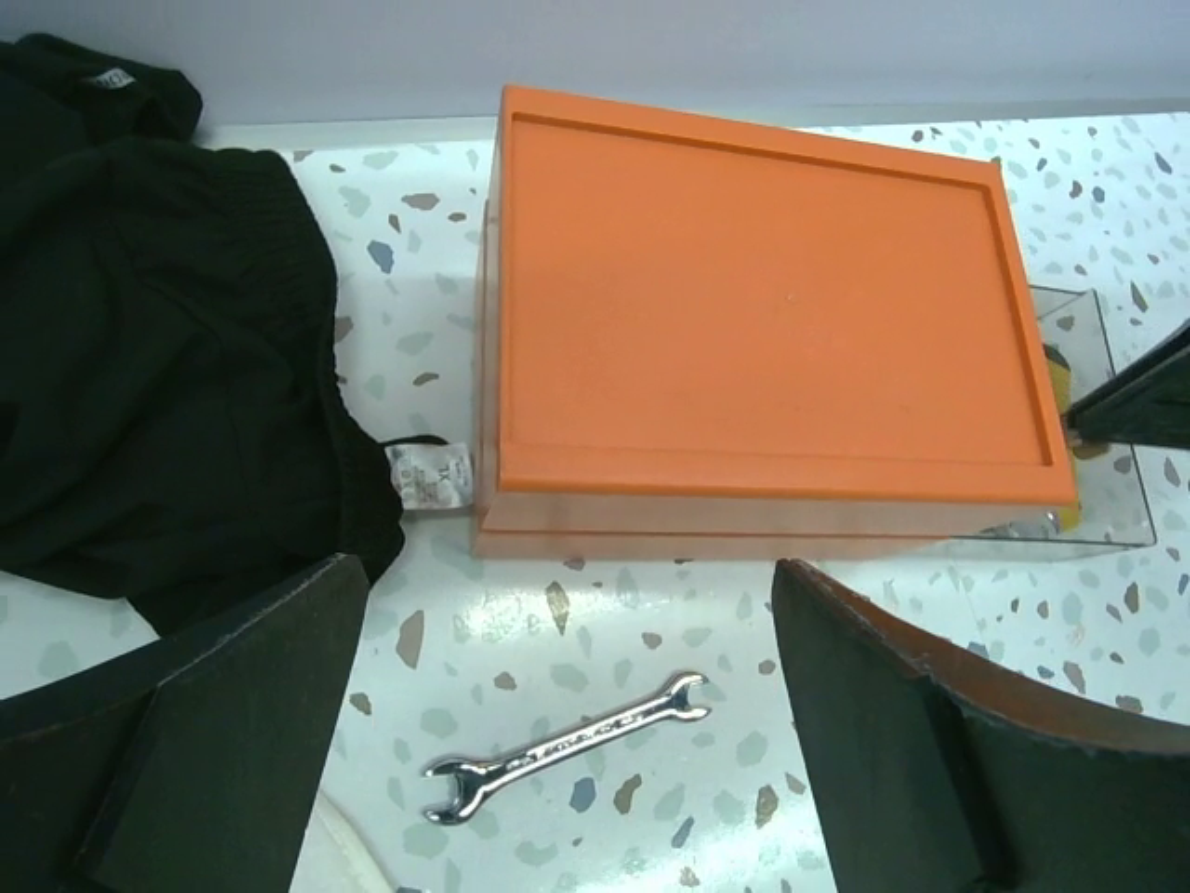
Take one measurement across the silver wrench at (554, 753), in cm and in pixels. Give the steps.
Actual span: about 12.0 cm
Opposite edges: (455, 789), (688, 705)
Apparent span = sqrt((688 - 455)^2 + (789 - 705)^2) = 248 px
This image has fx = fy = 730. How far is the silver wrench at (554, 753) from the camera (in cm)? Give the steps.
Distance from the camera = focal length * actual span / apparent span = 730 * 12.0 / 248 = 35.3 cm
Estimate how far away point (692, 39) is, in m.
0.451
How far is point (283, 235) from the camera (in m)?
0.367
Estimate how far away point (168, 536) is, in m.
0.285
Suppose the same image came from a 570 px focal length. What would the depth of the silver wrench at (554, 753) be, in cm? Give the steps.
Distance from the camera = focal length * actual span / apparent span = 570 * 12.0 / 248 = 27.6 cm
